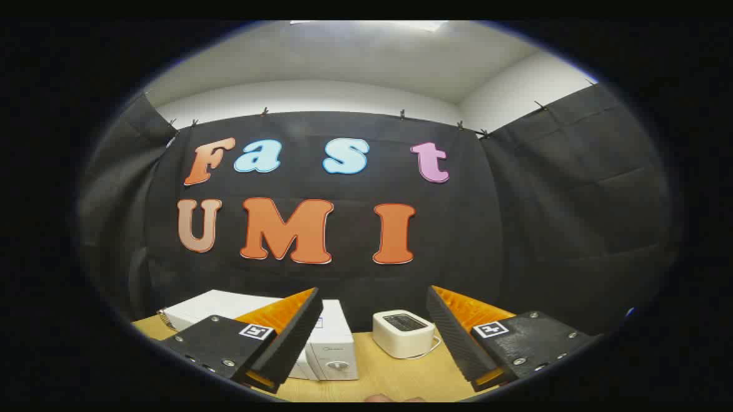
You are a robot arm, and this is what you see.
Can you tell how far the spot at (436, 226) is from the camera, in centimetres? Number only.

85.0

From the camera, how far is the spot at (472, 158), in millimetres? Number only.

1000

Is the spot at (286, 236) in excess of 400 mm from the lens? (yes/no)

Yes

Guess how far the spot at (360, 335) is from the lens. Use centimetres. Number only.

60.8

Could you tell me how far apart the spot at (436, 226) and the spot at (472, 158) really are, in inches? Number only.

20.5

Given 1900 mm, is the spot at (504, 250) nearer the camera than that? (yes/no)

Yes

